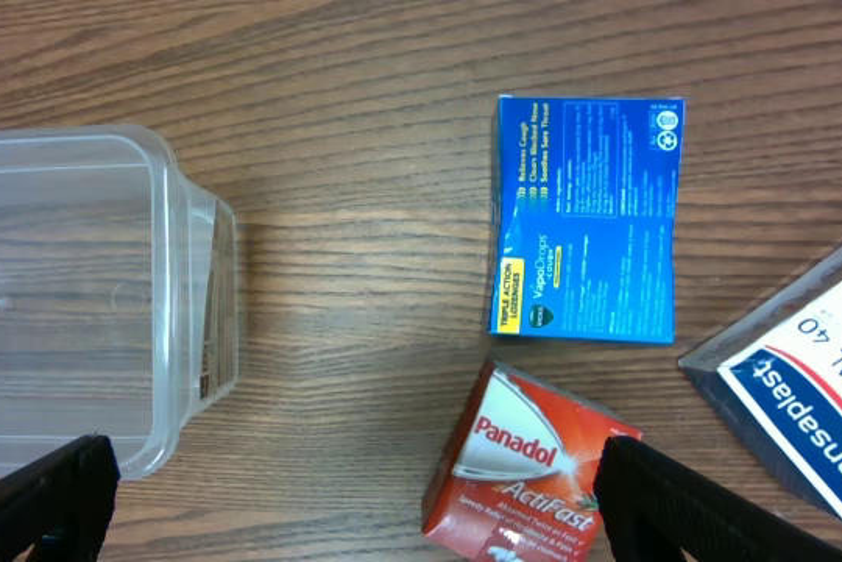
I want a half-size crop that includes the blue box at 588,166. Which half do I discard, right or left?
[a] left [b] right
a
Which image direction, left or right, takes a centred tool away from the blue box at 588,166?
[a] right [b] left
b
